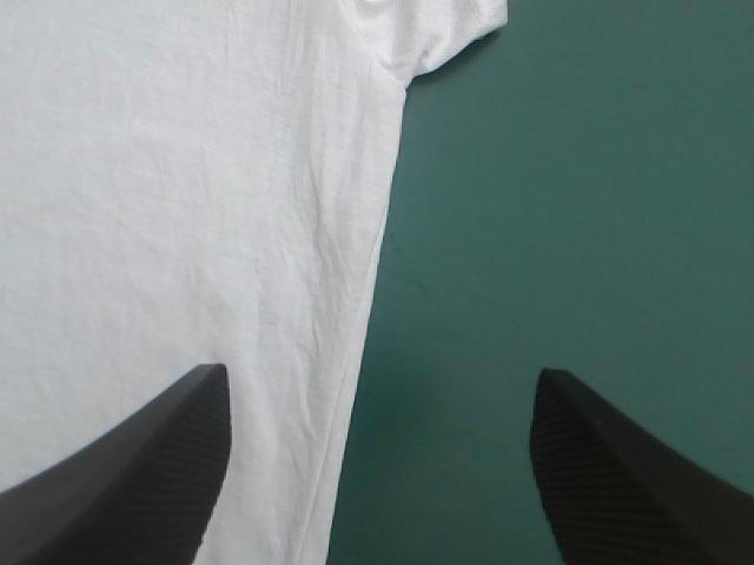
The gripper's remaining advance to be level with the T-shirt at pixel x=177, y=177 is 6.1 inches.
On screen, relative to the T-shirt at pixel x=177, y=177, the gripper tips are lower.
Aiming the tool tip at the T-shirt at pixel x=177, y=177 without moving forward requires 3.6 inches to the left and 0.5 inches up.
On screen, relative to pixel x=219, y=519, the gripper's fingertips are higher.
